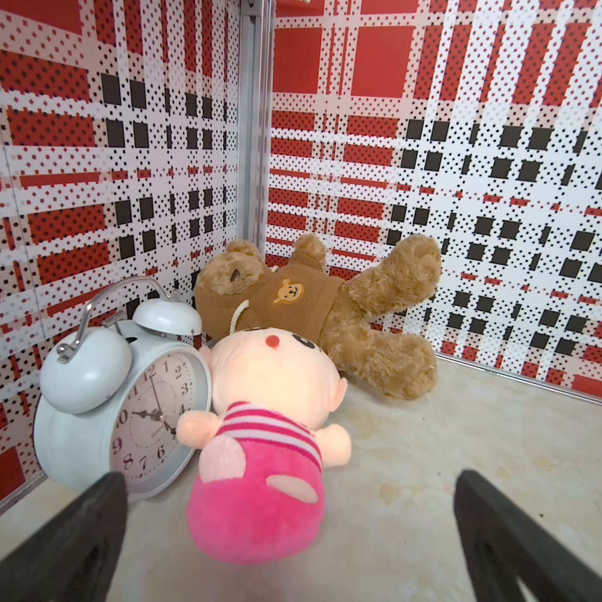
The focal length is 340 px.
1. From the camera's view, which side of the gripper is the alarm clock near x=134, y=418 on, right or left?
left
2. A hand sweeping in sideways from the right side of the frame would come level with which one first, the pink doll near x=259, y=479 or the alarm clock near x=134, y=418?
the pink doll
